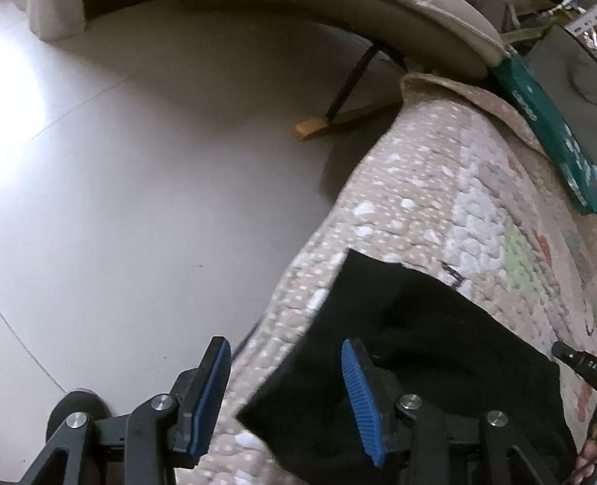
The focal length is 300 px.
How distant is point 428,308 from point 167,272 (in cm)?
39.4

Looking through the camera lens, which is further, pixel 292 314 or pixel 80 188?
pixel 80 188

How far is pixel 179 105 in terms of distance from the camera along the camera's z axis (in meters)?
0.551

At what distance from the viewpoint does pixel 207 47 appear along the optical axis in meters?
0.655

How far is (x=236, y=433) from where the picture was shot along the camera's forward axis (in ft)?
0.444

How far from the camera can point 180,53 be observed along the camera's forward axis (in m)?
0.605

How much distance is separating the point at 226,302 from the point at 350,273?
34.2cm

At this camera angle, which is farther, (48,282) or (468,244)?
(48,282)

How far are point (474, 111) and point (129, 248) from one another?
22.21 inches

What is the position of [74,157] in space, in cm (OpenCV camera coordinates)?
(-39.9, -16.3, 41.3)

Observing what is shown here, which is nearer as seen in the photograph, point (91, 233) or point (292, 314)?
point (292, 314)

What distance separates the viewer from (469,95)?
13.61 inches

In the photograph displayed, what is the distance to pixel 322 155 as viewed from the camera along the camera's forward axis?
2.242ft

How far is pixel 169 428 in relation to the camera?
6.2cm

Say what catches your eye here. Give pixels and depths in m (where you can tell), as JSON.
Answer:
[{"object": "lounge chair", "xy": [361, 0]}, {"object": "dark panel", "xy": [590, 83]}, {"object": "green box", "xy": [546, 132]}, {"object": "quilted cover", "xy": [458, 190], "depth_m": 0.249}]

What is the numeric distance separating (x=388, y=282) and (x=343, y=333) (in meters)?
0.037

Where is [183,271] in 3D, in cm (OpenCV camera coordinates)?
(-18.1, 4.4, 44.7)

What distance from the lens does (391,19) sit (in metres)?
0.323
